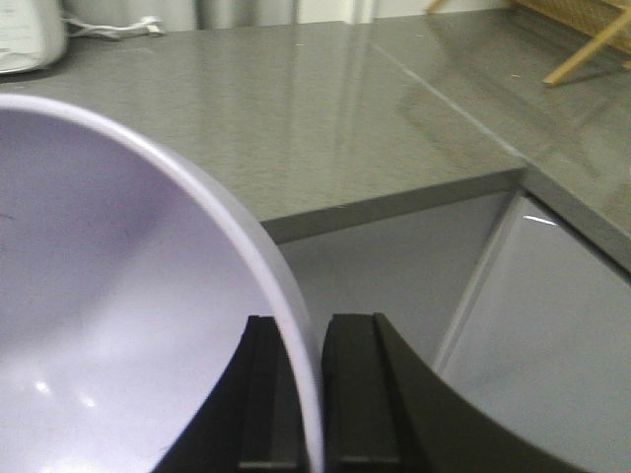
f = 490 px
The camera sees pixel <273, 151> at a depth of 71 cm.
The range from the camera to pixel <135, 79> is 85 cm.
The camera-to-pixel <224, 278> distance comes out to 14 cm.
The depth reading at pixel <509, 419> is 91 cm.
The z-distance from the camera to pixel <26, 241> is 14 cm.
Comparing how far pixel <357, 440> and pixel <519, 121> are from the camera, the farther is pixel <519, 121>.
